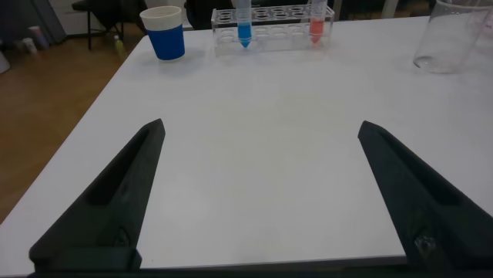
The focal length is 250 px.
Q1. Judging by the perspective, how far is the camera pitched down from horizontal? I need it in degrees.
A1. 43

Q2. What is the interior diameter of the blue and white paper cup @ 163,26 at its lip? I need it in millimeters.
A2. 67

